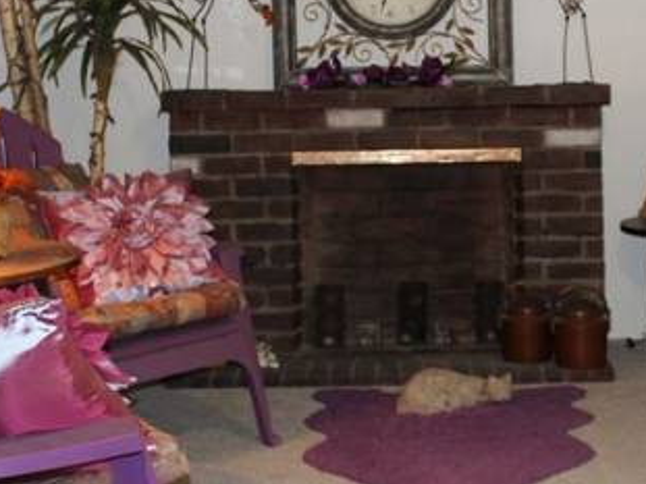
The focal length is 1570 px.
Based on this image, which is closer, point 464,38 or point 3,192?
point 3,192

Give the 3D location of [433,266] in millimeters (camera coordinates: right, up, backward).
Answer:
(401, -91, -5714)

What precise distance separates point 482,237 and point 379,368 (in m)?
0.65

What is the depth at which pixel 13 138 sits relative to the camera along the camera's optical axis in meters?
5.09

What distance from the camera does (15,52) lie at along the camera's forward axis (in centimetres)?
537

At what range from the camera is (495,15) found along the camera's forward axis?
224 inches

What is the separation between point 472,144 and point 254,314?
99 centimetres

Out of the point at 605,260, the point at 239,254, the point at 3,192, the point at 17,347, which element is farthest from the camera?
the point at 605,260

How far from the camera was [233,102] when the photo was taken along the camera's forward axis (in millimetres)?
5595

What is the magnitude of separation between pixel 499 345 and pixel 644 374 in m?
0.52

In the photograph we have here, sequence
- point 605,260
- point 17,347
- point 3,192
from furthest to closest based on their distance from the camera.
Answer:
point 605,260, point 3,192, point 17,347

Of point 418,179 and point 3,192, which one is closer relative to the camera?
point 3,192

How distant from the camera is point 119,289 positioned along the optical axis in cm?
447

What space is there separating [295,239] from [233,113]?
0.50 metres

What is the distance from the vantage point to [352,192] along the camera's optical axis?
567cm

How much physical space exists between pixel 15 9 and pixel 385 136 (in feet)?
4.36

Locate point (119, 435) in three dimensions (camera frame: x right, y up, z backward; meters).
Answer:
(-0.36, -0.34, -2.83)

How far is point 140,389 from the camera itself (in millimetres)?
5303

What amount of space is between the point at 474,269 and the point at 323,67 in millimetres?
917

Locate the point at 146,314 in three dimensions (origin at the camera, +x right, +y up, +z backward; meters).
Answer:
(-0.48, -0.20, -4.38)

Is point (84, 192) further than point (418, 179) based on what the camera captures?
No

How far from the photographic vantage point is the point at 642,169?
19.0 feet

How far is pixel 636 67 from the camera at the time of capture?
5.73 metres
